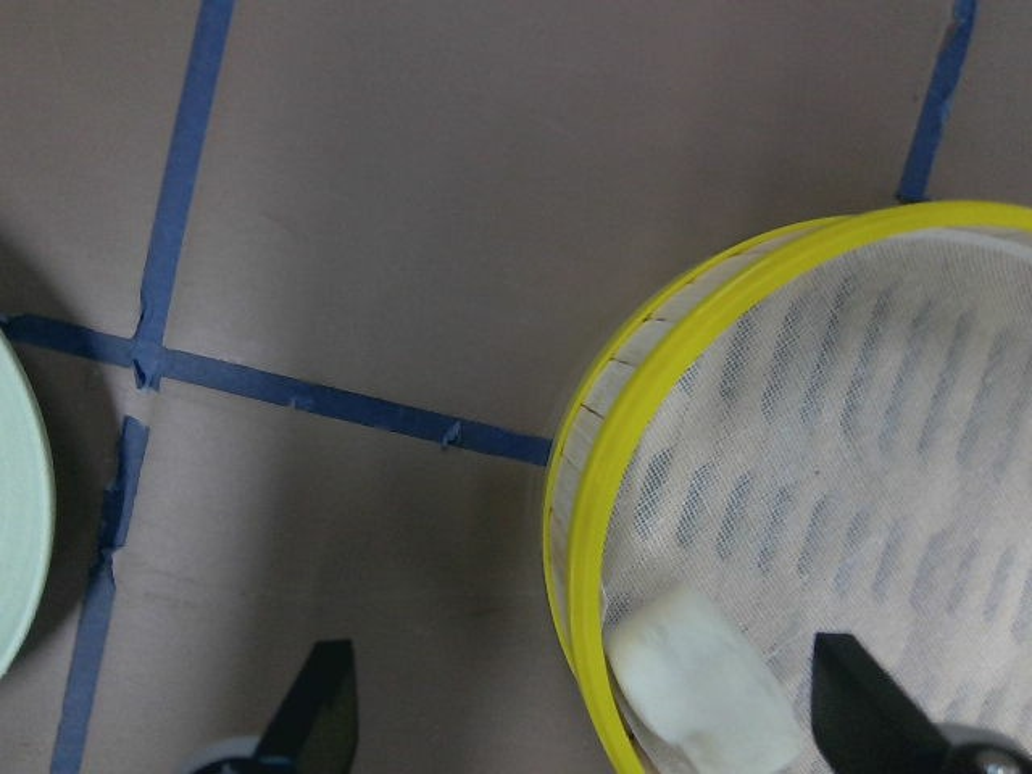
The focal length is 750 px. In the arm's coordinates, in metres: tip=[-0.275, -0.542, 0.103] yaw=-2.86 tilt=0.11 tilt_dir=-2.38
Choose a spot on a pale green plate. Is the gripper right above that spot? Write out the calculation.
Pale green plate: pixel (26, 474)
Where the gripper would land: (528, 531)
Error right in the image ≈ -0.158 m
Error up in the image ≈ 0.029 m
Image right, in the arm's axes = (cos(yaw), sin(yaw)) = (cos(-2.86), sin(-2.86)) = (-0.961, -0.278)
Image up, in the arm's axes = (-sin(yaw), cos(yaw)) = (0.278, -0.961)
Move = error right × image right + error up × image up = -0.158 × (-0.961, -0.278) + 0.029 × (0.278, -0.961) = (0.160, 0.016) m
Target = tip + move = (-0.275, -0.542) + (0.160, 0.016) = (-0.115, -0.526) m
Distance to move = √(0.160² + 0.016²) = 0.161 m
Lined up (within 0.02 m)? 0.161 ≥ 0.02, so no
